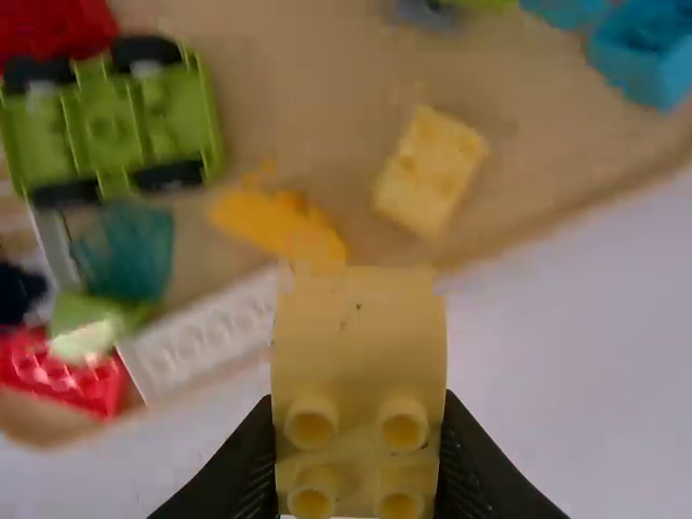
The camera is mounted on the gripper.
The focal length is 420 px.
how wide is the small pale-yellow block at column 430, row 171, more than 5 cm? (yes/no) No
Longest visible extent of the small pale-yellow block at column 430, row 171 (cm)? Number only. 4.7
If you measured straight from the small pale-yellow block at column 430, row 171 to the red block at column 65, row 373 with a ruler, what would you get (cm)? Number only. 19.2
Depth estimate for the yellow block at column 357, row 357, please. (Unit: cm) Number only. 7.7
